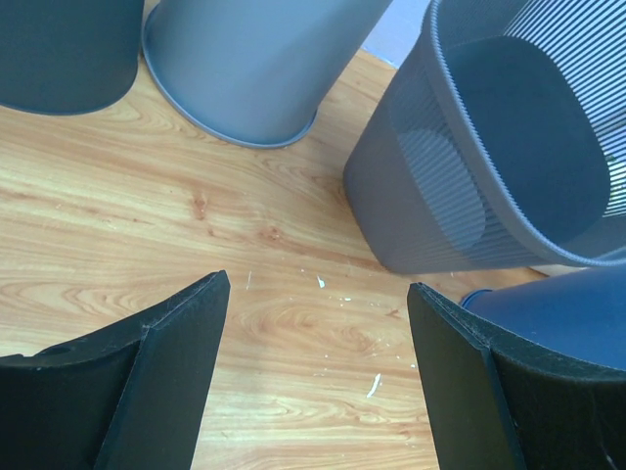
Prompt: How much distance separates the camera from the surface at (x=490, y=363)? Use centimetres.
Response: 7.7 centimetres

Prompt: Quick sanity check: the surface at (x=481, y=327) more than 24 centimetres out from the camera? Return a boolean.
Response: false

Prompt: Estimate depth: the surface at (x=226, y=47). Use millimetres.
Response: 377 millimetres

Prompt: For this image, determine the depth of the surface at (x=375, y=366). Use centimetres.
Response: 46.3 centimetres

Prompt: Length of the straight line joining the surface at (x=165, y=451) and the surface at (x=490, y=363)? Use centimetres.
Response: 7.9 centimetres

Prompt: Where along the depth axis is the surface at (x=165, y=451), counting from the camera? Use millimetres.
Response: 92 millimetres

